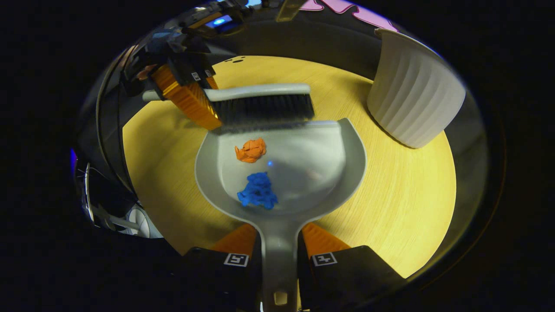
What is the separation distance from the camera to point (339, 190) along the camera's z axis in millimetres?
134

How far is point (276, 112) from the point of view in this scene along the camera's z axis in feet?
0.492

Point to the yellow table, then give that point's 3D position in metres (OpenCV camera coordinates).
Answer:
(390, 208), at (0.144, 0.071, 0.124)

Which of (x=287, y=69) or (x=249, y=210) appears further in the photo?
(x=287, y=69)

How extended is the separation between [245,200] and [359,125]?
218mm

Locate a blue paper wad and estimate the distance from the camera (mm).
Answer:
(259, 196), 145 mm

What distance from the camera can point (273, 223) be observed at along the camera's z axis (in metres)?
0.118

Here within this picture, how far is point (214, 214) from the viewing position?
13.9cm

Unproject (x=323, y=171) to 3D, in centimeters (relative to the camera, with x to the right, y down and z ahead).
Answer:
(5.3, 1.6, 15.5)

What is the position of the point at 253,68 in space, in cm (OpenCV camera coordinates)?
(-8.2, -34.0, 35.7)

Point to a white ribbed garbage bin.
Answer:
(412,104)

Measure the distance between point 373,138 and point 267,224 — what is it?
0.211 metres

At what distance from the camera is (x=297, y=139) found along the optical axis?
0.176 m

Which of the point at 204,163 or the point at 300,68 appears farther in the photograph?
the point at 300,68

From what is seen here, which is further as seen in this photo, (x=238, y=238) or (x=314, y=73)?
(x=314, y=73)

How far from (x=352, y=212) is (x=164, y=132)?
0.378m

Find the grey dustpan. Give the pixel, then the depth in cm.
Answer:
(304,173), 15.7 cm

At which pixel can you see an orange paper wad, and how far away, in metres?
(250,150), 0.167 metres

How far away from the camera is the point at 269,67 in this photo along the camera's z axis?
13.82 inches

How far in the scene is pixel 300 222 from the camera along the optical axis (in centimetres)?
11.4

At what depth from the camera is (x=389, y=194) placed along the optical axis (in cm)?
13.5

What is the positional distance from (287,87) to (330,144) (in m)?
0.094
